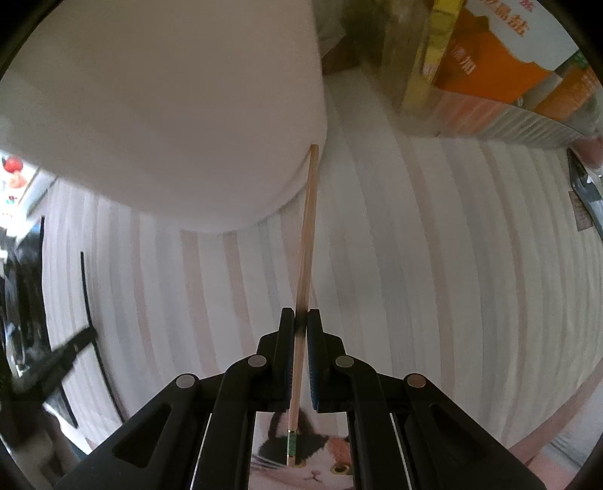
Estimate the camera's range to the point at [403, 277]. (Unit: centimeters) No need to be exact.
16 cm
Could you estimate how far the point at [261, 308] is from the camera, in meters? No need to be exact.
0.17 m
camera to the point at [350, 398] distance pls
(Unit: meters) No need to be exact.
0.06 m
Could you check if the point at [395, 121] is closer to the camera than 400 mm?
Yes
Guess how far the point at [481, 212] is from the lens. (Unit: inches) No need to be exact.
6 in
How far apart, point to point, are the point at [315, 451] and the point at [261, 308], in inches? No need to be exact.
6 in
